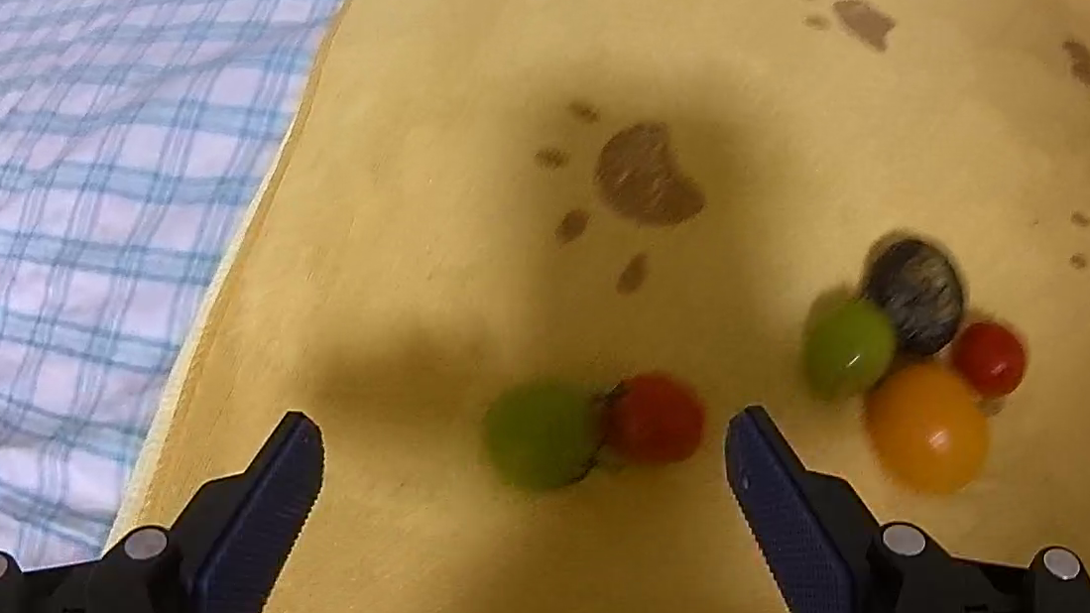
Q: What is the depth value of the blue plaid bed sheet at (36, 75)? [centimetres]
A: 25.2 cm, roughly.
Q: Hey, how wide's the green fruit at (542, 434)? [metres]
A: The green fruit at (542, 434): about 0.030 m.
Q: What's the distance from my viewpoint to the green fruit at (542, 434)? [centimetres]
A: 14.6 cm.
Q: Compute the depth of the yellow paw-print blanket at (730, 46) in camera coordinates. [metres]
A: Somewhere near 0.248 m.
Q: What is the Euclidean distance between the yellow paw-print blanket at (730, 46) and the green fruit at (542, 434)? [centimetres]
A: The distance is about 19.1 cm.
